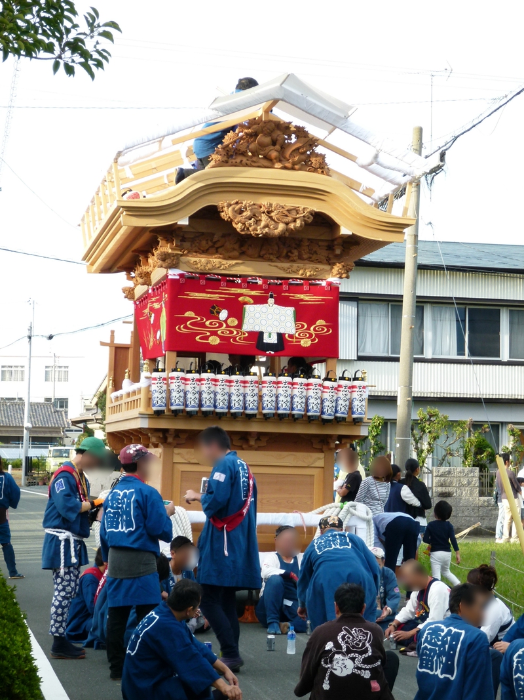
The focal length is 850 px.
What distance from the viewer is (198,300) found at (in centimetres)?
1103

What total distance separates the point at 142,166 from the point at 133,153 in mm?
954

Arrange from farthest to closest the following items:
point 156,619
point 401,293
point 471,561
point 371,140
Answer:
point 401,293
point 471,561
point 371,140
point 156,619

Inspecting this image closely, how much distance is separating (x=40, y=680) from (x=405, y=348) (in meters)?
10.1

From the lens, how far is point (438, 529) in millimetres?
10867

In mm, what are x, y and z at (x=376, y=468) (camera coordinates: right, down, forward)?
(1509, 1565, 11211)

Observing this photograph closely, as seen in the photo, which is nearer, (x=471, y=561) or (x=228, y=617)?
(x=228, y=617)

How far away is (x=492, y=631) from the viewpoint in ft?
22.4

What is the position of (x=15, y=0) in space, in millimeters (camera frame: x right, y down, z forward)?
(-1666, -2354, 5738)

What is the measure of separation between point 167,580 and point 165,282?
14.9 ft

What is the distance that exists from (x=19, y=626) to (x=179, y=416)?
5495 mm

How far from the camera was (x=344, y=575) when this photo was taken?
6.24m

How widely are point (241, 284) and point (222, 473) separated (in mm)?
4513

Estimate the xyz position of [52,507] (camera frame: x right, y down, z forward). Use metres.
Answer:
(-1.95, 1.46, 7.88)

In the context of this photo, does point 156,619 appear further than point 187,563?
No

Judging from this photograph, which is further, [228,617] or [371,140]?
[371,140]

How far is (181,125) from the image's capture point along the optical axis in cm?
1023

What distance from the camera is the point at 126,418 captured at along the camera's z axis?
11.8 m

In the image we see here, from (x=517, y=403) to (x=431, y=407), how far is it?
2939mm

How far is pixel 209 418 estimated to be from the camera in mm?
10766

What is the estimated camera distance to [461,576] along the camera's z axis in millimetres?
12781

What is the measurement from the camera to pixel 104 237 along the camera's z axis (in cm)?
1229

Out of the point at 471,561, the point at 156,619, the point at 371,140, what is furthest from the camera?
the point at 471,561
